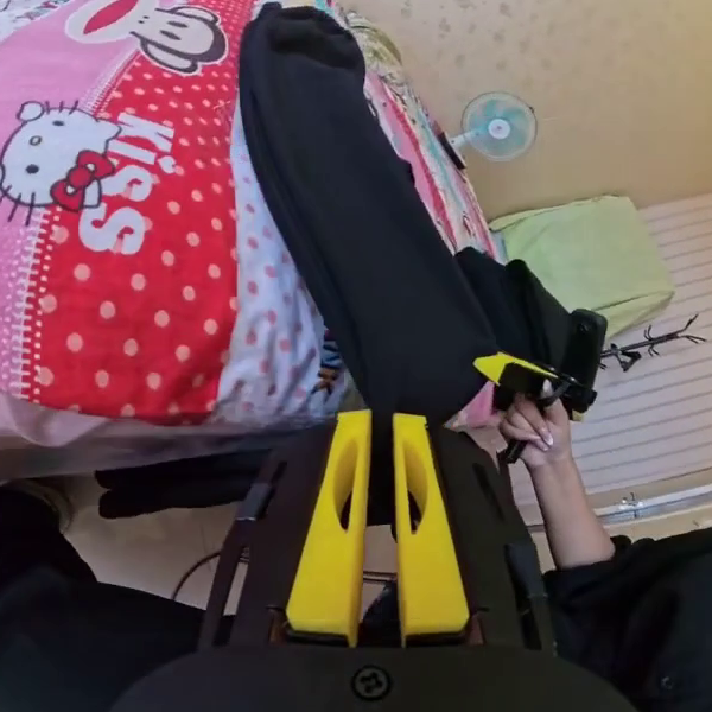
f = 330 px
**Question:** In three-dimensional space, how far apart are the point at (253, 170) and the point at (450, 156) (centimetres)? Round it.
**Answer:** 158

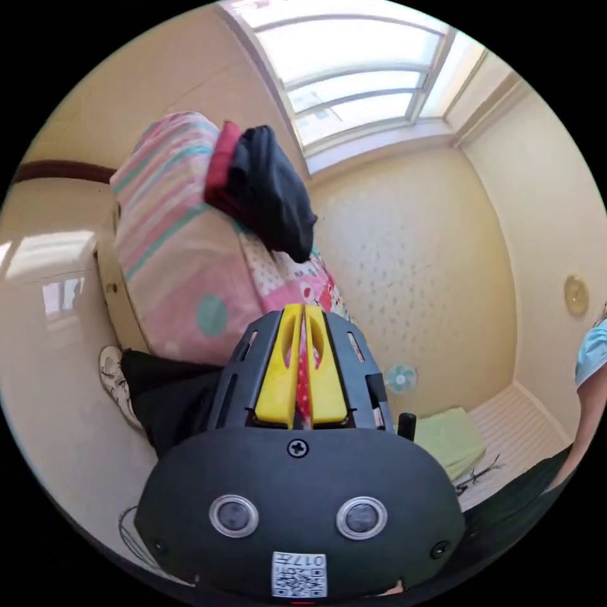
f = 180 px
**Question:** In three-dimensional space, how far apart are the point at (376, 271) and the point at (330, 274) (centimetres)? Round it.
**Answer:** 48

